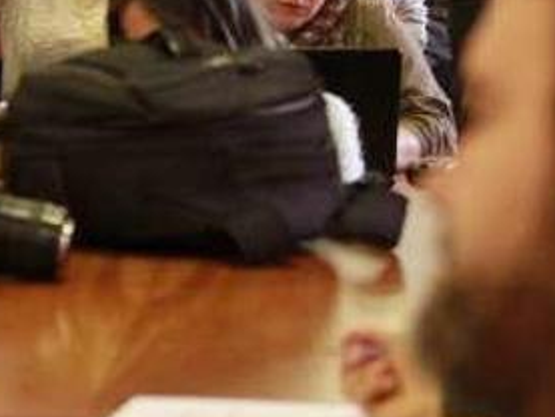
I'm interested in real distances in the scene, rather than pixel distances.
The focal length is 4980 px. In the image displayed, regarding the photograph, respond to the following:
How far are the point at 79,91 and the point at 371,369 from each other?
5.89 ft

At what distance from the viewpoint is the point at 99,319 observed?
5.46m

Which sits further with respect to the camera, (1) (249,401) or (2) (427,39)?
(2) (427,39)

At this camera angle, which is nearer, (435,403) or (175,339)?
(435,403)

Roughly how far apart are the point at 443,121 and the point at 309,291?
3622 millimetres

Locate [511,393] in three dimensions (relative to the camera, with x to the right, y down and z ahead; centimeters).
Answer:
(13, 10, 276)

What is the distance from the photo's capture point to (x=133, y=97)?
20.8 feet

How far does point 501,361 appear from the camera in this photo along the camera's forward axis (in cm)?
274

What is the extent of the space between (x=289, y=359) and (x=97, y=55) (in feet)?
4.90

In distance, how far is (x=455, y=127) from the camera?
9757 millimetres

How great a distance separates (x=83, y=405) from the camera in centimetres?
463

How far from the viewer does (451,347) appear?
9.22 feet

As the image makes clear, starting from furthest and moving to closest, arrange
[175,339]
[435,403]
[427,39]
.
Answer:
[427,39]
[175,339]
[435,403]

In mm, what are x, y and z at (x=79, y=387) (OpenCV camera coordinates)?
(-190, 172, 4782)

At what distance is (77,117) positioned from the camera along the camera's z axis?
635 cm

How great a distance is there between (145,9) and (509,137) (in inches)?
172

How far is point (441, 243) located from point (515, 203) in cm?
21

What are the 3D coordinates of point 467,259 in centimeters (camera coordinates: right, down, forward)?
(11, 3, 278)

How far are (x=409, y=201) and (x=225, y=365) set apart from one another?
1912 mm

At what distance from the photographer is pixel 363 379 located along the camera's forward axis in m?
4.64

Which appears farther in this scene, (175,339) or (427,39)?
(427,39)

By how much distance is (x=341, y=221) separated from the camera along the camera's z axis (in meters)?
6.61

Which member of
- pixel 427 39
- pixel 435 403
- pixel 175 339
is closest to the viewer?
pixel 435 403
